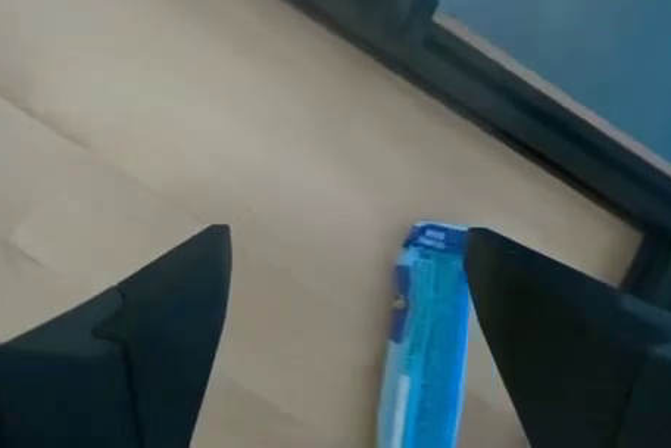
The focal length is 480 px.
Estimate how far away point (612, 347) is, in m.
0.062
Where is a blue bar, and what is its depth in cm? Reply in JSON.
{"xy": [430, 316], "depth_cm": 18.1}
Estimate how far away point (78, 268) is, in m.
0.191
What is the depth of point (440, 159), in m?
0.208
